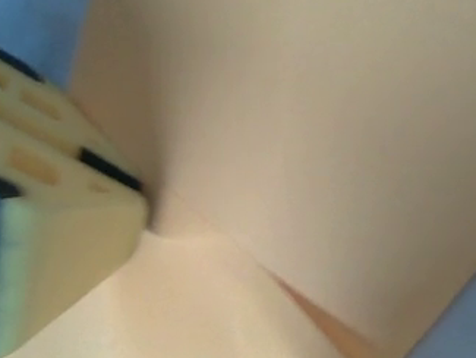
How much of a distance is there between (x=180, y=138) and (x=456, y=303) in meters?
0.06

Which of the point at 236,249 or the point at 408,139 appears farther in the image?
the point at 236,249

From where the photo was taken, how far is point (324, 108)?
0.336 ft

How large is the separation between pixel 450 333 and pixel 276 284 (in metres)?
0.03

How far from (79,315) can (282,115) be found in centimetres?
8.4

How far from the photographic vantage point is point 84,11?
0.14 m

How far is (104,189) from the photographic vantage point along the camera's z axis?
114 mm

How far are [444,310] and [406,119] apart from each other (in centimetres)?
3.2

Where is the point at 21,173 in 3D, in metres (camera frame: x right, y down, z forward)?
(-0.037, -0.001, 0.098)

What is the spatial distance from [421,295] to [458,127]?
29 millimetres

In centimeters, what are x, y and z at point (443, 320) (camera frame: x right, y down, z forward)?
(3.4, 2.4, 9.5)

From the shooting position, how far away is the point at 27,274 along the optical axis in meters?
0.10

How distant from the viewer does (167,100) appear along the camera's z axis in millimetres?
124

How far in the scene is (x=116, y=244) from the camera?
4.70 inches

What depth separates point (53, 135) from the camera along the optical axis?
4.70 inches

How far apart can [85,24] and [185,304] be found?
68 millimetres

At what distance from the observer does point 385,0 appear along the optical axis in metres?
0.09

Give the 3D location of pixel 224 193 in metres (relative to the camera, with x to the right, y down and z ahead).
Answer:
(-0.003, 0.003, 0.118)

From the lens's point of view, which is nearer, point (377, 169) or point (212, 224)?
point (377, 169)

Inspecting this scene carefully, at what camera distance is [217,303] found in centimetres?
12.4

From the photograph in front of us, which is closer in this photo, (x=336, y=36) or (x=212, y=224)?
(x=336, y=36)
